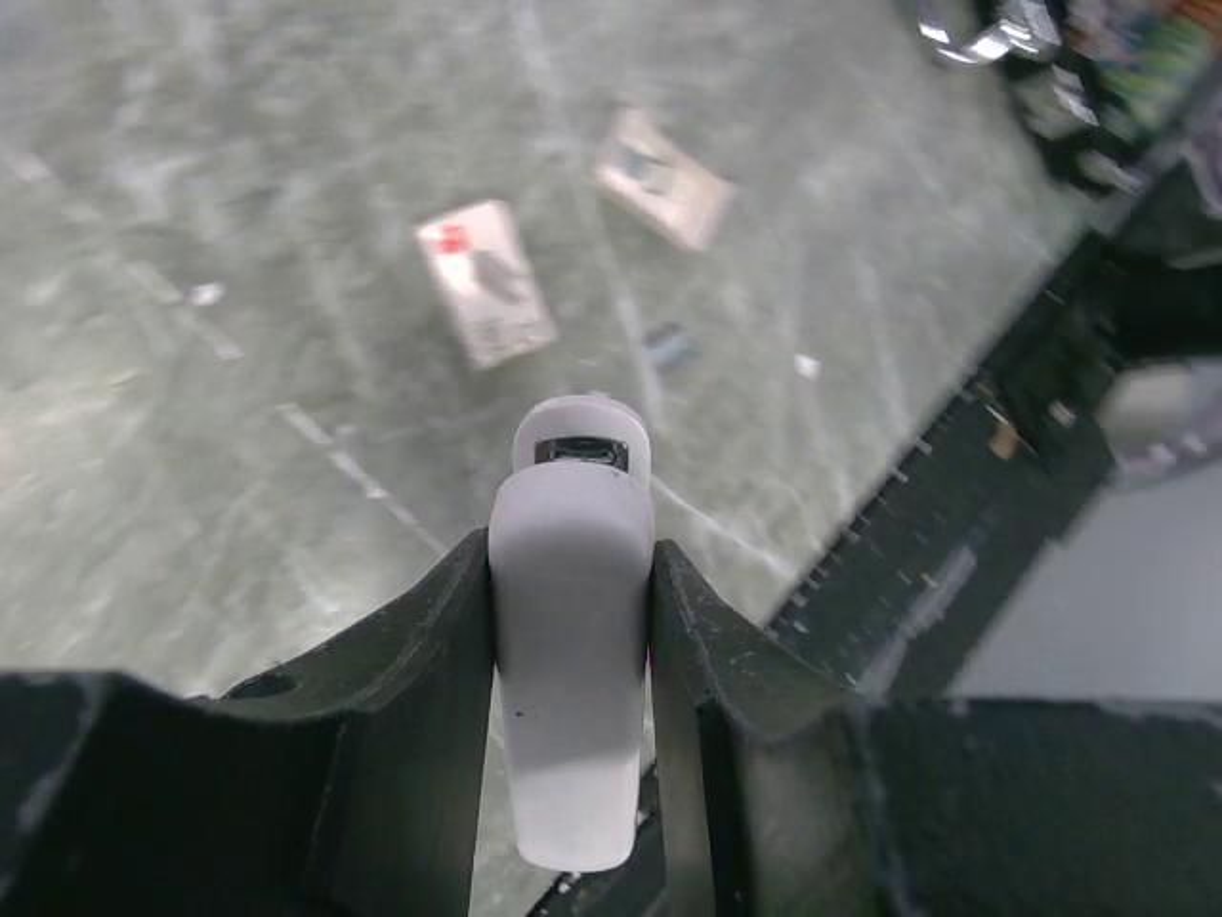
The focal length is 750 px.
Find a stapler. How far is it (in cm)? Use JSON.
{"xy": [568, 707], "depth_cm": 13.9}
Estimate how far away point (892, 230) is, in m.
0.356
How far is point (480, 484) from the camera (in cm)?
28.4
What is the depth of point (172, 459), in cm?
24.0
